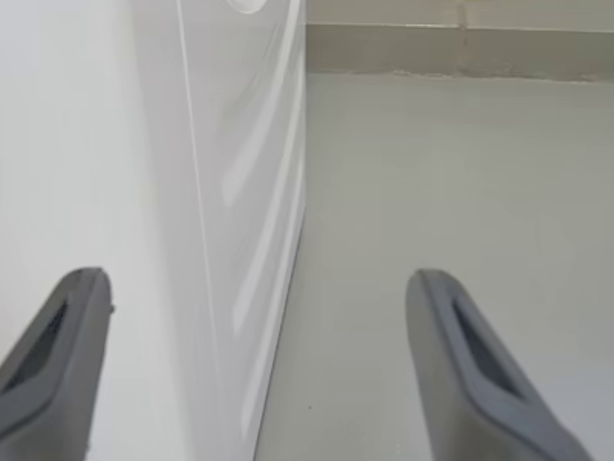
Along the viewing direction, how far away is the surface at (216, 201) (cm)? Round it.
37 centimetres.
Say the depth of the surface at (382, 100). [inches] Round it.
41 inches.
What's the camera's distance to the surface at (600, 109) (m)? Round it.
1.01 metres.
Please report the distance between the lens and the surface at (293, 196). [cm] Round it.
71 centimetres.
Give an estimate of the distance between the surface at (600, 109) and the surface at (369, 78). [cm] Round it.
31 centimetres.
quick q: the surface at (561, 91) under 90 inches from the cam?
Yes.
